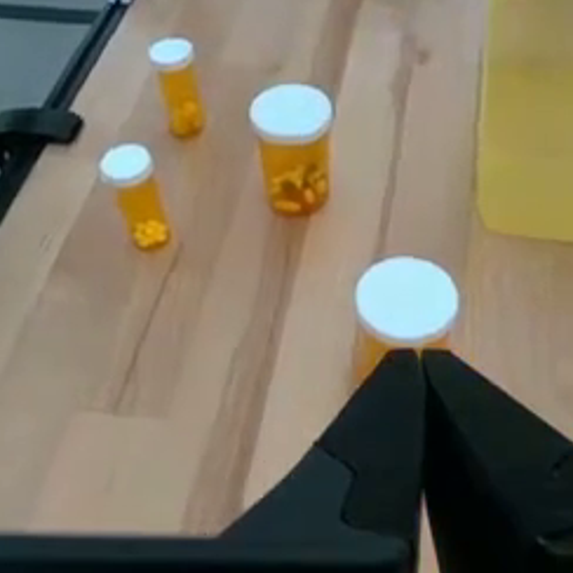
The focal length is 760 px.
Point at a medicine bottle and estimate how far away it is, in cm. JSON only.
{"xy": [402, 292], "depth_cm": 33.6}
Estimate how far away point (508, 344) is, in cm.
39.5
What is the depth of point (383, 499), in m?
0.064
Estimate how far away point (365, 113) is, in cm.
51.5
